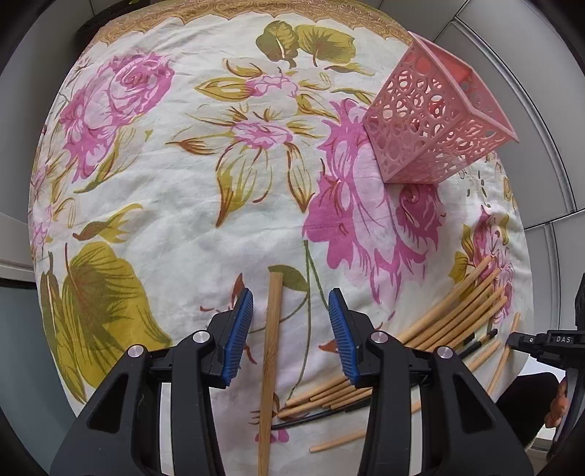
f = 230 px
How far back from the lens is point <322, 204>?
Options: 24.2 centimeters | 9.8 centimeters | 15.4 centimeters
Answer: 15.4 centimeters
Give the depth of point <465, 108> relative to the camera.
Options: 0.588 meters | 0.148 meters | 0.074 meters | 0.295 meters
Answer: 0.074 meters
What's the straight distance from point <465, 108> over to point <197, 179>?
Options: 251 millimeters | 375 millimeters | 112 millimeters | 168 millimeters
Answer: 168 millimeters
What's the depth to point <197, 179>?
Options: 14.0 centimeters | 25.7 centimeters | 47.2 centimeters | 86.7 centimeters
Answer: 14.0 centimeters
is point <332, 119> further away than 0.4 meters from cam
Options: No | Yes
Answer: No
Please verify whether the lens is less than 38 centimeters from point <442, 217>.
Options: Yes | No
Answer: Yes
